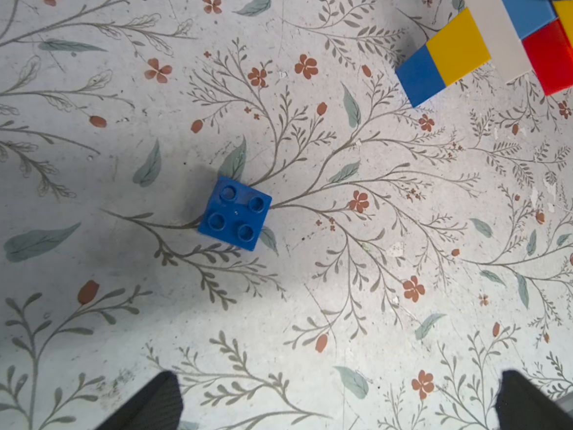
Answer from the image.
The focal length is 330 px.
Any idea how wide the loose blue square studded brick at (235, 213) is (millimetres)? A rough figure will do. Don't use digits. thirty-two millimetres
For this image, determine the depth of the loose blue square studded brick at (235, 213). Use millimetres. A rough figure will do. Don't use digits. one hundred eighty-two millimetres
